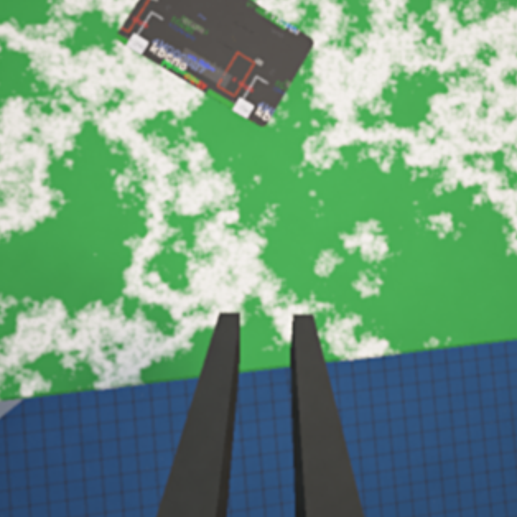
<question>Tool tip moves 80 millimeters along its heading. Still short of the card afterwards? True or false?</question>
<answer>true</answer>
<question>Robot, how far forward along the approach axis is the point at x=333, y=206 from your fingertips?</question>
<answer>123 millimeters</answer>
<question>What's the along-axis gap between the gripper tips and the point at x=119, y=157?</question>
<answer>125 millimeters</answer>
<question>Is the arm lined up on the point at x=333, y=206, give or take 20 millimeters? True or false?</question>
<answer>false</answer>
